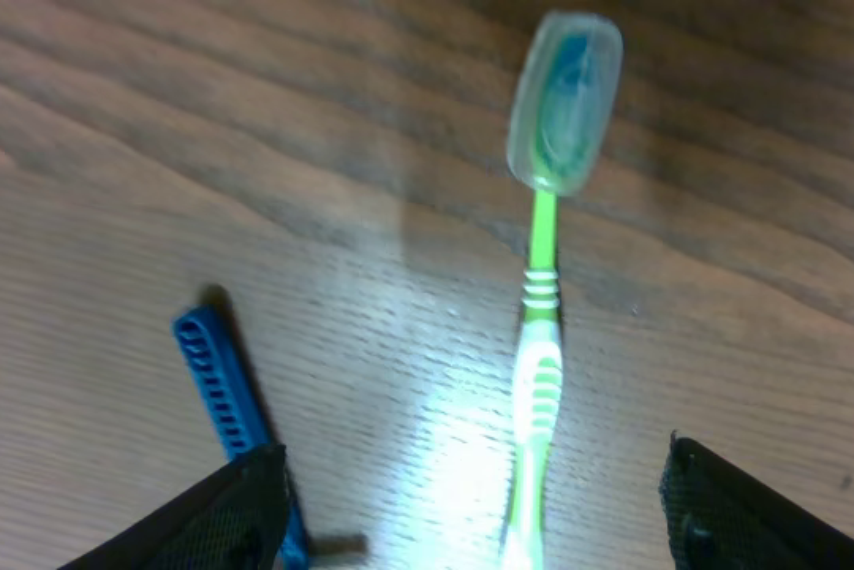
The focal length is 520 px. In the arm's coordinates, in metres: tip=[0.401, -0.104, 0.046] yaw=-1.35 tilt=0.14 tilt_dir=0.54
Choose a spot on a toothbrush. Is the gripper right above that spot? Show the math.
Toothbrush: pixel (566, 87)
Going straight down, the gripper lands at: (469, 342)
Error right in the image ≈ 0.020 m
Error up in the image ≈ 0.067 m
Image right, in the arm's axes = (cos(yaw), sin(yaw)) = (cos(-1.35), sin(-1.35)) = (0.219, -0.976)
Image up, in the arm's axes = (-sin(yaw), cos(yaw)) = (0.976, 0.219)
Move = error right × image right + error up × image up = 0.020 × (0.219, -0.976) + 0.067 × (0.976, 0.219) = (0.070, -0.005) m
New position = tip + move = (0.401, -0.104) + (0.070, -0.005) = (0.471, -0.109) m
Distance to move = √(0.070² + (-0.005)²) = 0.070 m
Lined up (within 0.02 m)? 0.070 ≥ 0.02, so no
